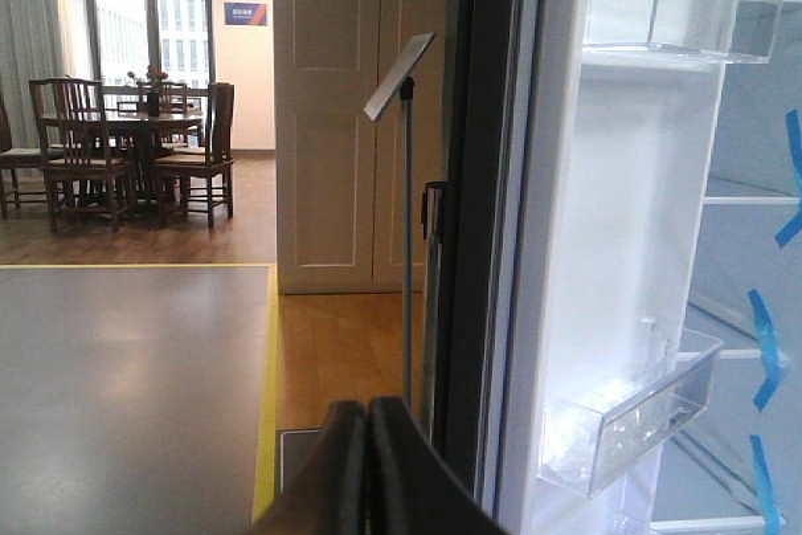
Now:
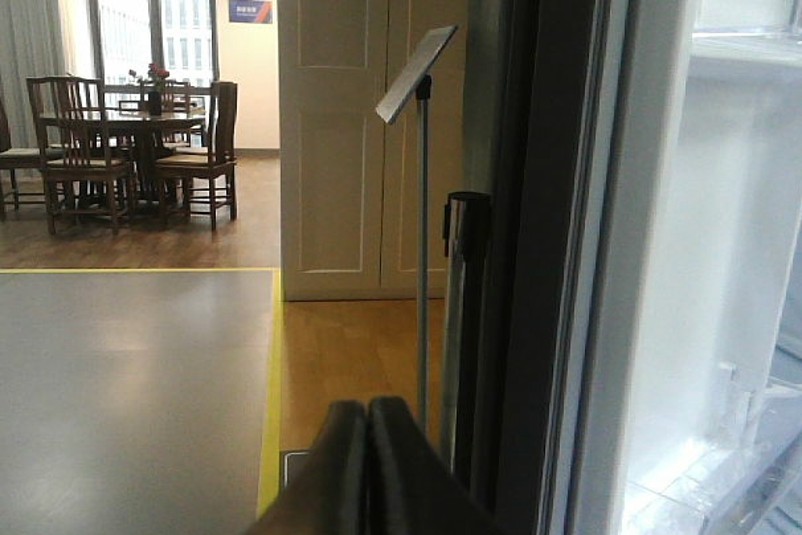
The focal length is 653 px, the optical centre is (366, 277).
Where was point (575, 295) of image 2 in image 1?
[502, 249]
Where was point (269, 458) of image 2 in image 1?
[266, 438]
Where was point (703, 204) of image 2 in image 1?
[615, 182]
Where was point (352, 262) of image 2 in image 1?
[345, 257]
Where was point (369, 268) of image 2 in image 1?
[362, 262]
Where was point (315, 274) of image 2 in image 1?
[310, 269]
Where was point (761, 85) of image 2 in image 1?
[665, 86]
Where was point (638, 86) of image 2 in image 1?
[544, 87]
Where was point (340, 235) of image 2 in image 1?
[334, 230]
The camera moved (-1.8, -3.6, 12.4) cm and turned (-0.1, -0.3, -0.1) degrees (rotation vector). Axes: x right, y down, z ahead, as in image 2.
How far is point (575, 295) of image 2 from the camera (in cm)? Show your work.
In image 1: (502, 249)
Lens distortion: small
With the camera's turn undone = (502, 249) rotated by (0.1, 0.3, 0.1) degrees = (506, 248)
Disparity in x = 506 − 575 = -69 px
Pixels from centre = 506 − 366 = 140 px
Depth = (focal length × move right − pixels from centre × move ahead) / disparity = (653 × (-1.8) − 140 × 12.4) / (-69) = (-1175.4 − 1736) / (-69) = -2911.4 / (-69) = 42.2 cm
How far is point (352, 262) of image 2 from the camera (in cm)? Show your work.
In image 1: (345, 257)
Lens distortion: small
With the camera's turn undone = (345, 257) rotated by (0.1, 0.3, 0.1) degrees = (348, 256)
Disparity in y = 256 − 262 = -6 px, too small to triangulate
Depth ≈ 345.9 cm
